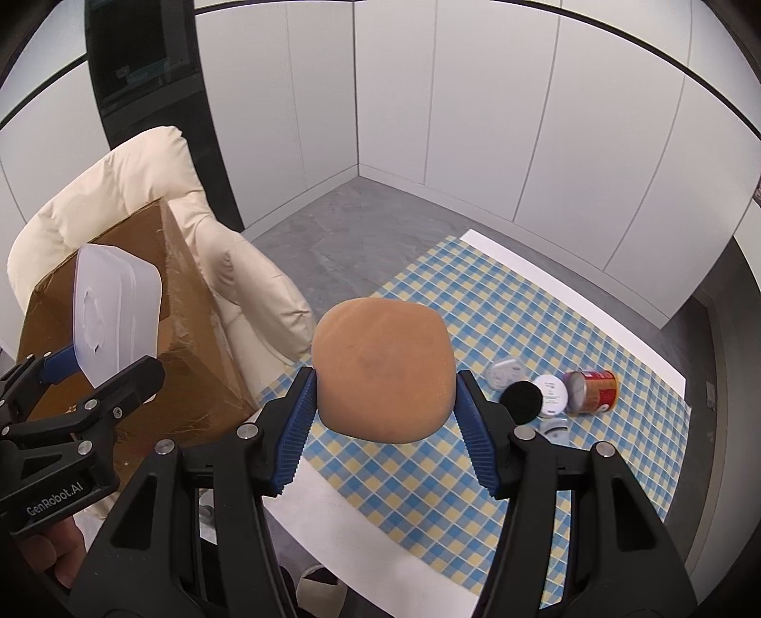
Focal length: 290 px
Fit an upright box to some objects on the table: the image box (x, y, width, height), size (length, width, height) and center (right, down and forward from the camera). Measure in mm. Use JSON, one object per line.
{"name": "red tin can", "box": [563, 370, 56, 43], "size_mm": [64, 53, 53], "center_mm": [259, 108, 288]}

